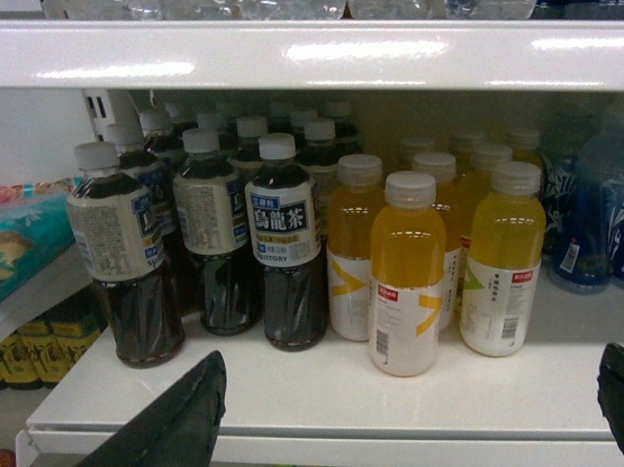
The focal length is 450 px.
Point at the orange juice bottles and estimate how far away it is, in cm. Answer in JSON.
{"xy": [407, 275], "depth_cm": 36.6}
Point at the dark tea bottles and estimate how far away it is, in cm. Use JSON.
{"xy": [286, 256], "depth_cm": 39.7}
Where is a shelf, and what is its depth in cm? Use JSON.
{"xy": [360, 52], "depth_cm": 22.2}
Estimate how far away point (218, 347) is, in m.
0.46
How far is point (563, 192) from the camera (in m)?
0.56
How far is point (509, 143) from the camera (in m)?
0.53
